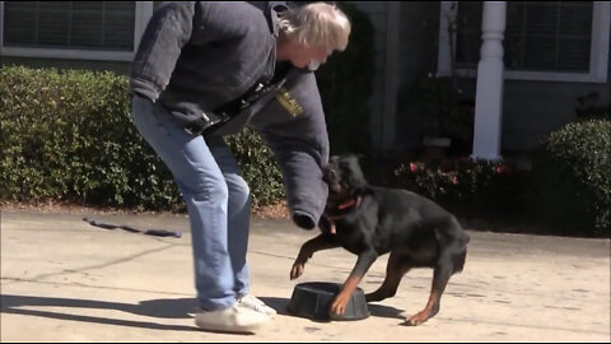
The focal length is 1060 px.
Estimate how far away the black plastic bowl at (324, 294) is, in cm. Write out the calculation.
Edges: (287, 305), (367, 305)
Physical size ≈ 39.1 cm
Size in pixels = 367 - 287 = 80 px
Distance from the camera = focal length × physical size / size in pixels = 1060 × 39.1 / 80 = 518.1 cm
